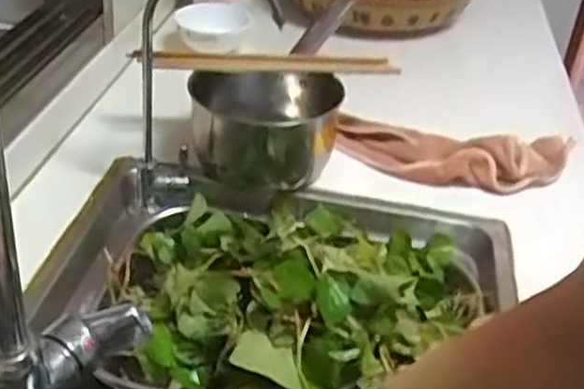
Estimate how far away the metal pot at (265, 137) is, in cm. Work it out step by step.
Edge pixels: (189, 131), (337, 131)
Physical span ≈ 15.8 cm
Apparent span = 337 - 189 = 148 px
Focal length ≈ 740 px
Distance from the camera = focal length · physical span / apparent span = 740 · 15.8 / 148 = 79.0 cm
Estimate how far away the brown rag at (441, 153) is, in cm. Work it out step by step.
Edge pixels: (336, 144), (565, 168)
Physical span ≈ 25.1 cm
Apparent span = √((565 - 336)² + (168 - 144)²) = 230 px
Distance from the camera = focal length · physical span / apparent span = 740 · 25.1 / 230 = 80.8 cm
